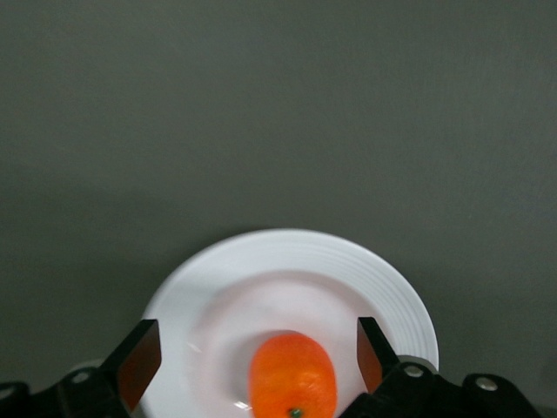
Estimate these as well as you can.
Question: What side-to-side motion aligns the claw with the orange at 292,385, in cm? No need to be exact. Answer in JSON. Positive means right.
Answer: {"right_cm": 2}

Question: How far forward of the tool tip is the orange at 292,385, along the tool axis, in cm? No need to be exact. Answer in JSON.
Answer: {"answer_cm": 4}

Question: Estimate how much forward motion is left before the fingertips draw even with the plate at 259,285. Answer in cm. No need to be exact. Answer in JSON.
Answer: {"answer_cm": 9}

